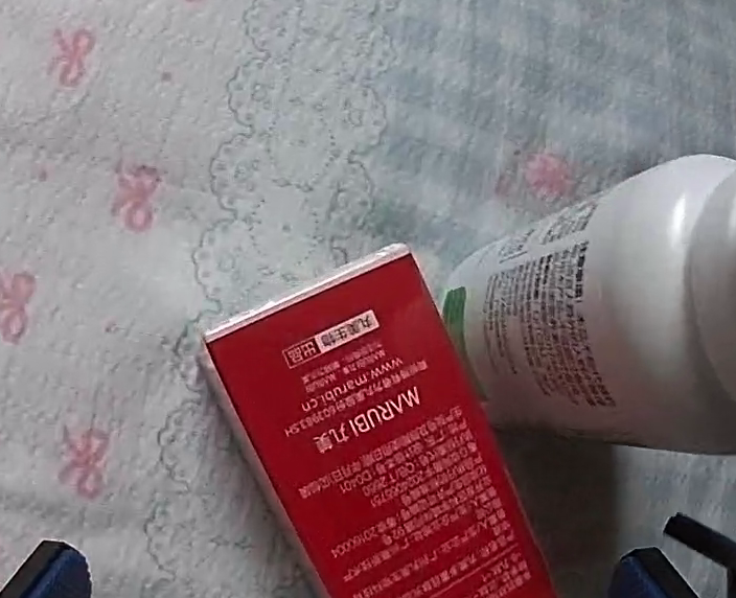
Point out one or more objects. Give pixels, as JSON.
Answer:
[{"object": "red carton", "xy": [406, 505]}]

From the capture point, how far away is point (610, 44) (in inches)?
7.72

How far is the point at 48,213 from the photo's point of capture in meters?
0.136

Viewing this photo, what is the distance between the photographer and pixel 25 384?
0.128 m

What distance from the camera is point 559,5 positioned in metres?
0.192

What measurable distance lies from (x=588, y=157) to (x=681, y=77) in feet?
0.210

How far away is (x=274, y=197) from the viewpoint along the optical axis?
6.00 inches

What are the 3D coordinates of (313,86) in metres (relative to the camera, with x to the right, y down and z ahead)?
(-0.014, -0.055, 0.160)

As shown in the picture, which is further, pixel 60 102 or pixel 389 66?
pixel 389 66

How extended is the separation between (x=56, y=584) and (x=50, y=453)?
44 mm

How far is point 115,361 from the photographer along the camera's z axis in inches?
5.33

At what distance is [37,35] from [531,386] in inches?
5.76

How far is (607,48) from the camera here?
0.641 feet

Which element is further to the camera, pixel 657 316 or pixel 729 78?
pixel 729 78

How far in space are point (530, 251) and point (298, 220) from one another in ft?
0.181

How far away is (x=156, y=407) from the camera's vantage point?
0.136m

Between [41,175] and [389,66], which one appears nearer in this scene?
[41,175]

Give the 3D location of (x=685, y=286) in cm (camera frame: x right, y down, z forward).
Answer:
(4.8, -0.3, 9.1)
